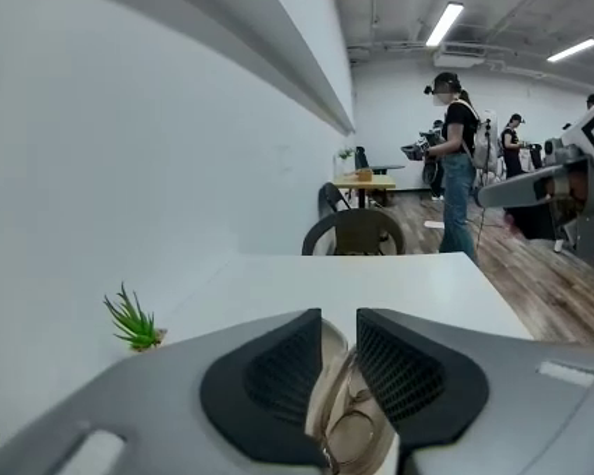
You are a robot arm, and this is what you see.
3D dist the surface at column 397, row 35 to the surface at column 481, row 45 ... 1.72 m
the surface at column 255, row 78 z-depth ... 0.64 m
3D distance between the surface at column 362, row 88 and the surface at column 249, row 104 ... 4.54 m
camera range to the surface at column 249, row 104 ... 0.63 m
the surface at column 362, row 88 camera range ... 3.80 m
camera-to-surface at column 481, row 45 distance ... 1.98 m
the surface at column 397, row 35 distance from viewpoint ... 2.51 m
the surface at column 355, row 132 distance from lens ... 4.22 m
